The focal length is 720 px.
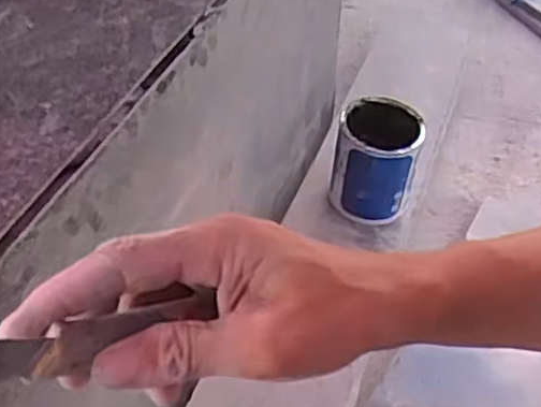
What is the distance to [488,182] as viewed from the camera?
1.07 meters

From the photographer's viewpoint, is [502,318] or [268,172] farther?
[268,172]

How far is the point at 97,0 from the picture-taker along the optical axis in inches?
24.15

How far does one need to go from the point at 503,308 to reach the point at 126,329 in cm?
18.7

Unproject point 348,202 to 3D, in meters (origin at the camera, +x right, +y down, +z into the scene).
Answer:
(0.097, -0.002, 0.885)

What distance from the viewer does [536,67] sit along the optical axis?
1301 mm

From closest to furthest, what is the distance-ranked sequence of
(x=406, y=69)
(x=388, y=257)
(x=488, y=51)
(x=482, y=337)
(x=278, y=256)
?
1. (x=278, y=256)
2. (x=388, y=257)
3. (x=482, y=337)
4. (x=406, y=69)
5. (x=488, y=51)

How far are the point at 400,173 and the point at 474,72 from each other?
514 mm

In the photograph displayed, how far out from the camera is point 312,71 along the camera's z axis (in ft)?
3.14

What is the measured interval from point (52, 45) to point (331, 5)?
463 millimetres

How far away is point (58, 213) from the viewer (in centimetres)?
45.7

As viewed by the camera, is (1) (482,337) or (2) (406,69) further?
(2) (406,69)

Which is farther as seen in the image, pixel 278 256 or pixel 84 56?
pixel 84 56

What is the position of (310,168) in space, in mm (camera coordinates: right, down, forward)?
(57, -49, 979)

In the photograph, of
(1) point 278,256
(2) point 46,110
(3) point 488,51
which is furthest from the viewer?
(3) point 488,51

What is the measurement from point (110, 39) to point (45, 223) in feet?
0.59

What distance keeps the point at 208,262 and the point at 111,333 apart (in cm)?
4.7

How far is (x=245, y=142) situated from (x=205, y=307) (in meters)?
0.47

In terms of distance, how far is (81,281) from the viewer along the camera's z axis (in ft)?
0.96

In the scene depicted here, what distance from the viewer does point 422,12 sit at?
1.45 meters

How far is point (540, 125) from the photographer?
117.2cm

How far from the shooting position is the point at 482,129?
1.16m

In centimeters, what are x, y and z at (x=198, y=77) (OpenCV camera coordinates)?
(-5.7, -10.3, 59.7)
